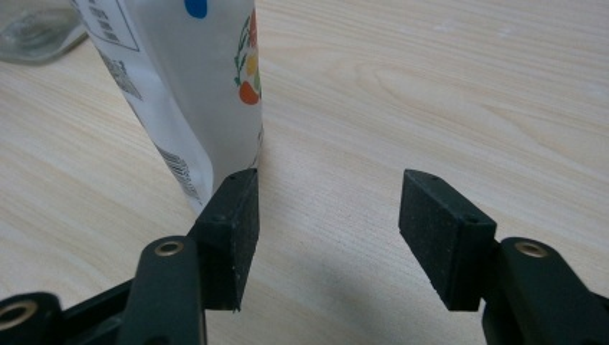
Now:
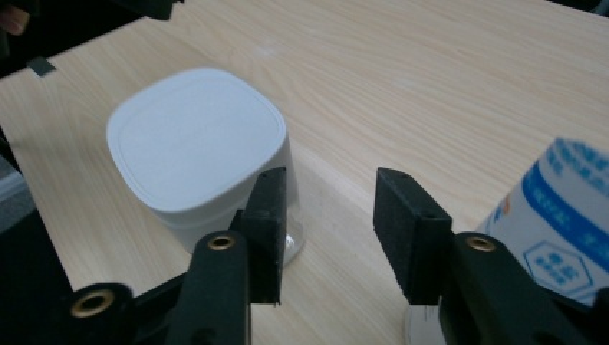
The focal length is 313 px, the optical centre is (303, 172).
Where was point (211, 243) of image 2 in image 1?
on the gripper
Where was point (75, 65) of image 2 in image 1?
out of view
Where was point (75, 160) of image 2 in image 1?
out of view
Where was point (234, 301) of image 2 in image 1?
on the gripper
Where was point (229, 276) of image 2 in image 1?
on the gripper
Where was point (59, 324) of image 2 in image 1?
on the gripper
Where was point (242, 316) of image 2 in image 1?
on the gripper
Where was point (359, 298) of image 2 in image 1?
[131, 135]
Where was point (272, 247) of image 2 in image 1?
on the gripper
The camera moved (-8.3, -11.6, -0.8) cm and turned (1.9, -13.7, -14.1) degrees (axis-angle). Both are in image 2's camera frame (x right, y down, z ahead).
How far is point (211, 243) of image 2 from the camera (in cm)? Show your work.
Match in image 1: it moves with the camera, so can't triangulate
Depth ~ 6.9 cm
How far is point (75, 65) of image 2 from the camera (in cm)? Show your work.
Match in image 1: out of view, so can't triangulate
Depth ~ 39.3 cm
